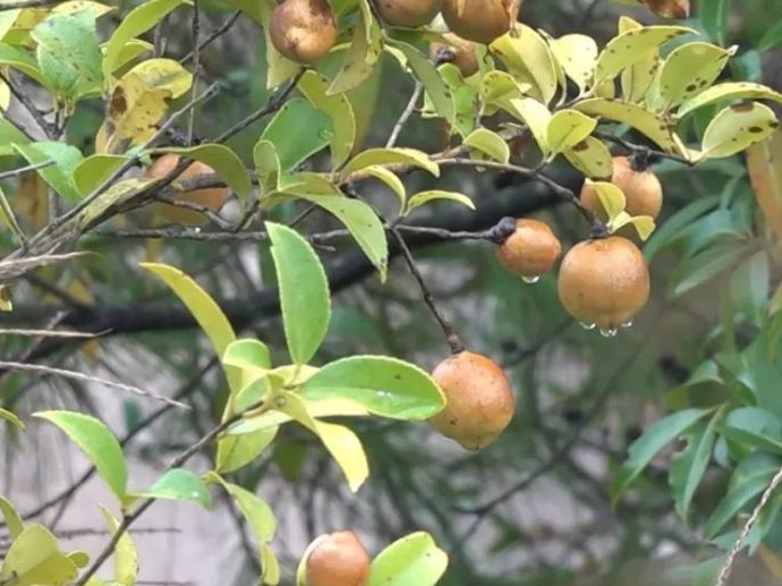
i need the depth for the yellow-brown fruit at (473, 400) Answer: 87.8 cm
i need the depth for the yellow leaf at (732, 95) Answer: 95.2 cm
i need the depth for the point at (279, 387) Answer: 77.6 cm
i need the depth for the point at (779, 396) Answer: 130.4 cm
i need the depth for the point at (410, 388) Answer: 78.9 cm
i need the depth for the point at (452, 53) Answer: 96.4 cm
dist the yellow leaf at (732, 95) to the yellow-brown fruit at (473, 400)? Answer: 17.0 cm
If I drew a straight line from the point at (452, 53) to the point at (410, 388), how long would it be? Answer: 21.6 cm
